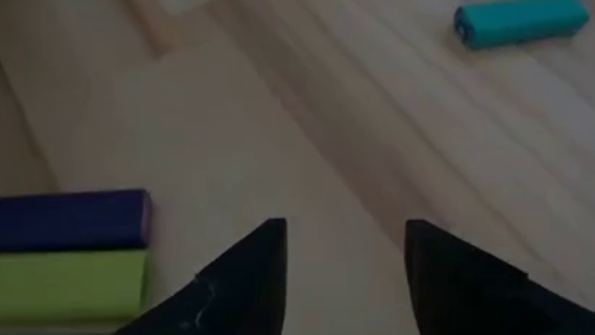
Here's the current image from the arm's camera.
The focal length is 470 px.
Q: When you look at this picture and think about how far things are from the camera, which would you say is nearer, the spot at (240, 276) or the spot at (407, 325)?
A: spot at (240, 276)
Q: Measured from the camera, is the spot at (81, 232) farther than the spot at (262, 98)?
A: no
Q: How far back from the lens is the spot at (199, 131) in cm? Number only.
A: 23.3
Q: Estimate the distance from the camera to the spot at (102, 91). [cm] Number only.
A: 24.3
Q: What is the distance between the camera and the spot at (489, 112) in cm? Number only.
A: 24.6
